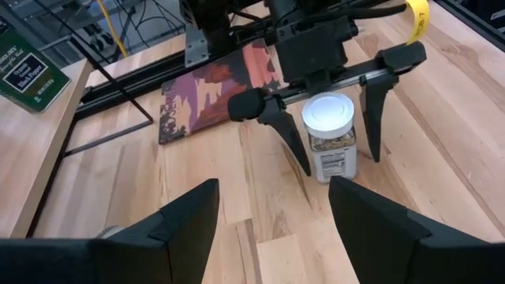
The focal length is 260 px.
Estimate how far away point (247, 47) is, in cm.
46.8
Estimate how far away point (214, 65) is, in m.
0.480
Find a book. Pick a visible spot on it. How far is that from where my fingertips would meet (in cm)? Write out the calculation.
Where the fingertips would meet: at (278, 189), depth ≈ 11.0 cm
Book: at (197, 94), depth ≈ 45.4 cm
Ahead = object depth - fingertip depth = 45.4 - 11.0 = 34.4 cm
Right of the fingertips ≈ -11.1 cm
Down from the fingertips ≈ -10.8 cm
Straight-line distance = √(ahead² + right² + down²) = √(34.4² + (-11.1)² + (-10.8)²) = 37.7 cm
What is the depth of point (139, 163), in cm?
41.5
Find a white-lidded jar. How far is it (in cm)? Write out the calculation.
Location: (328, 109)
Edges: (310, 140), (355, 132)
Apparent size = √((355 - 310)² + (140 - 132)²) = 46 px
Actual size ≈ 4.1 cm
Distance from the camera = focal length · actual size / apparent size = 260 · 4.1 / 46 = 23.2 cm
